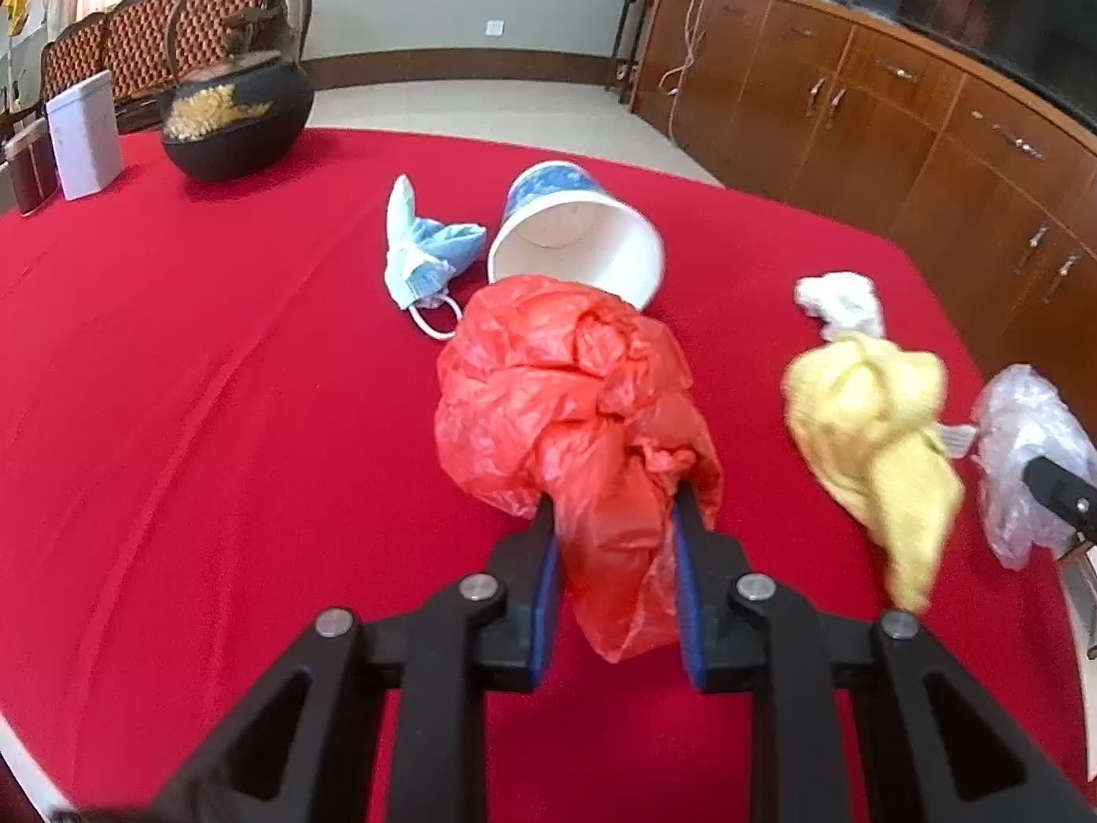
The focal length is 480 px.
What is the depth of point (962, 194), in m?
0.817
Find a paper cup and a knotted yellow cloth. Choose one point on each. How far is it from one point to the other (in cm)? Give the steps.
Paper cup: pixel (565, 230), depth ≈ 19.2 cm
Knotted yellow cloth: pixel (863, 400), depth ≈ 16.3 cm
Gap in the image plane ≈ 13.3 cm
Depth gap = 19.2 − 16.3 = 2.9 cm
Straight-line distance = √(gap in the image plane² + depth gap²) = √(13.3² + 2.9²) = 13.6 cm
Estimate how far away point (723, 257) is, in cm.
30.1
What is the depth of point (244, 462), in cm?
13.9
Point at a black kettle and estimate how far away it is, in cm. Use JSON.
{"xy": [237, 112], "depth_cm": 23.1}
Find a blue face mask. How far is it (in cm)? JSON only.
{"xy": [430, 251], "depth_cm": 20.3}
